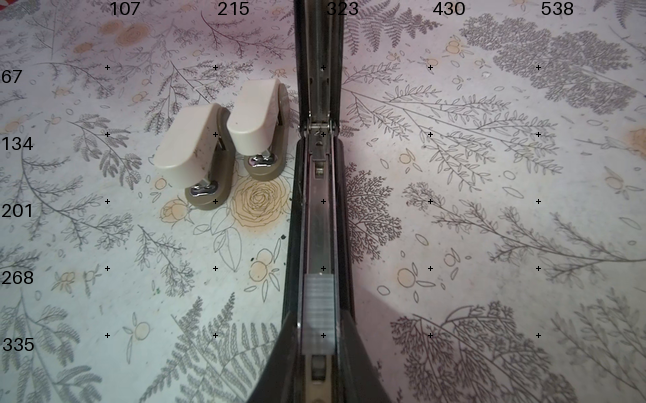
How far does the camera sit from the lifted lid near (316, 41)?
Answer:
4.5 inches.
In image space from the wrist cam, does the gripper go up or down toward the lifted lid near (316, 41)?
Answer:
Up.
